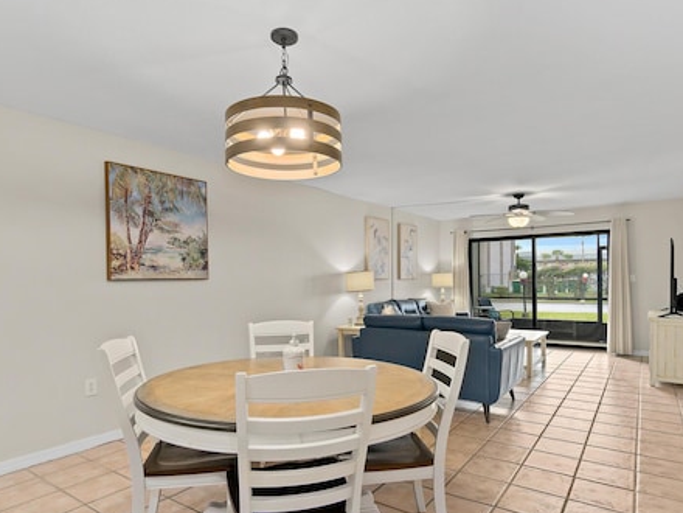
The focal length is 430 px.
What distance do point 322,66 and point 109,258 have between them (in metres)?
2.11

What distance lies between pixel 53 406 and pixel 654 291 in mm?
7594

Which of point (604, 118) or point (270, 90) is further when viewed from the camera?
point (604, 118)

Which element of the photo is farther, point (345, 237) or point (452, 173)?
point (345, 237)

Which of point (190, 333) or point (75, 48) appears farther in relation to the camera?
point (190, 333)

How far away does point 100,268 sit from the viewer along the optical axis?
318 cm

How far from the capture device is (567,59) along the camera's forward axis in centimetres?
225

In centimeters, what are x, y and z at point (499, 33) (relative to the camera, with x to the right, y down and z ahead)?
(72, -100, 201)

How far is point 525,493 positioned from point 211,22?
2807mm

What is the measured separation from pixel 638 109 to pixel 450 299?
5444mm

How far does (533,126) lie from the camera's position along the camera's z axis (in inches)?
128

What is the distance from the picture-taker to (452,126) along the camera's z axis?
3241 mm

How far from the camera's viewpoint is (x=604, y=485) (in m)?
2.34

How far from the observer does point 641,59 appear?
2.26 meters

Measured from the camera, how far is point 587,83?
8.27 feet

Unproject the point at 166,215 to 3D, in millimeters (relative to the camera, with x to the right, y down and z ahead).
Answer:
(-1428, -326, 3593)

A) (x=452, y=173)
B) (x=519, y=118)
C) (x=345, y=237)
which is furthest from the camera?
(x=345, y=237)

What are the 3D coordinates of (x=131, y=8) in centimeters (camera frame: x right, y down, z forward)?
(-86, -101, 186)

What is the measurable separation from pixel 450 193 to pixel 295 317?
8.63 ft

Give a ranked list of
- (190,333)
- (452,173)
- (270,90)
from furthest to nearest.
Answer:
(452,173)
(190,333)
(270,90)

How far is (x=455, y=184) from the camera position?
5166 millimetres

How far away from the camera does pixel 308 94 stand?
8.61 ft

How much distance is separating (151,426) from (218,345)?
7.93ft
